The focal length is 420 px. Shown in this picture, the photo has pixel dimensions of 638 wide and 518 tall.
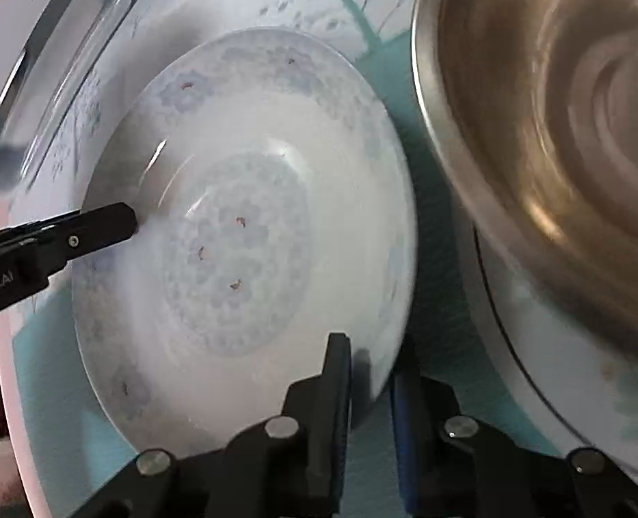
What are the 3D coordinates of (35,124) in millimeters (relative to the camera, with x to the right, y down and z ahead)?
(-253, -112, 292)

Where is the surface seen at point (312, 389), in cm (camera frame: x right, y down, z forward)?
(-0.2, 3.2, 9.8)

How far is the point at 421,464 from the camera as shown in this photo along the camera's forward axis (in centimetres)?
7.2

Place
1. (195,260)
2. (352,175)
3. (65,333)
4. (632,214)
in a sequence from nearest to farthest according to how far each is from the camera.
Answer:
(632,214) → (352,175) → (195,260) → (65,333)

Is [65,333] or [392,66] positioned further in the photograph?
[65,333]

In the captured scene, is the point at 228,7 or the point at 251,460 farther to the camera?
the point at 228,7

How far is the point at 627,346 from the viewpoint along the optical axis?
5.9cm

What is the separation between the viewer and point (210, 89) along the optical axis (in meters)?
0.166

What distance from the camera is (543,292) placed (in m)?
0.068

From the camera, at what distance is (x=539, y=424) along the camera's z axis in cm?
10.6

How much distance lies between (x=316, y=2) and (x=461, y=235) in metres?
0.131

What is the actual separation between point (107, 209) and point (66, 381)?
15.2cm

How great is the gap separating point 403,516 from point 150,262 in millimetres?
157

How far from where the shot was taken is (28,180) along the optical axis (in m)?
0.320

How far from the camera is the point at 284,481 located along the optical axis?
7.1 centimetres

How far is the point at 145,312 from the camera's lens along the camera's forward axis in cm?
18.9

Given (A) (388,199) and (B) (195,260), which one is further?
(B) (195,260)

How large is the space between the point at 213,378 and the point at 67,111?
0.286 metres

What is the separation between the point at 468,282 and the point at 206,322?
0.108 metres

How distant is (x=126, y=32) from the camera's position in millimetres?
270

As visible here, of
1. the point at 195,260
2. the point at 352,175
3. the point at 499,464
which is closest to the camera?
the point at 499,464

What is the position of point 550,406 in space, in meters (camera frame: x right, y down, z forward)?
(0.068, 0.046, 0.106)

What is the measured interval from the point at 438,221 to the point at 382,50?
0.244ft
